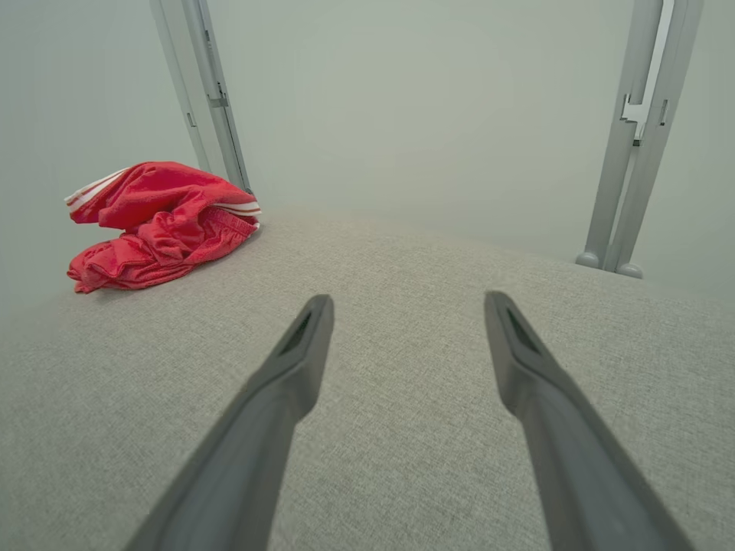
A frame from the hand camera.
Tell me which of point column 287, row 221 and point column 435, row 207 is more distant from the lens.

point column 435, row 207

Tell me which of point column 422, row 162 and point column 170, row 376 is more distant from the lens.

point column 422, row 162

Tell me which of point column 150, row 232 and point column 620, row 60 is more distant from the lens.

point column 620, row 60

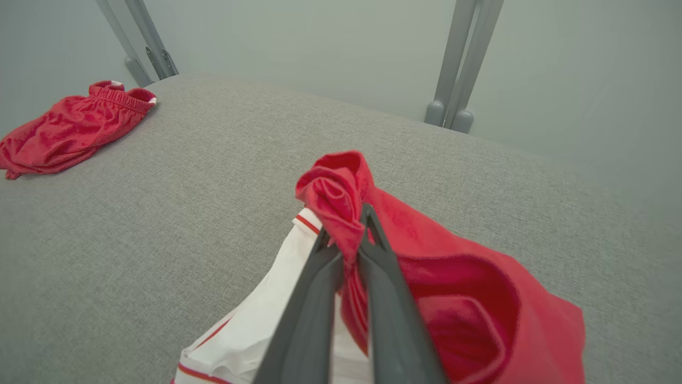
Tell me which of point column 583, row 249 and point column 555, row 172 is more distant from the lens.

point column 555, row 172

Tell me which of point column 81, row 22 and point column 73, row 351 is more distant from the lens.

point column 81, row 22

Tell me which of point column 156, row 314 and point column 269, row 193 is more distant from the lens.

point column 269, row 193

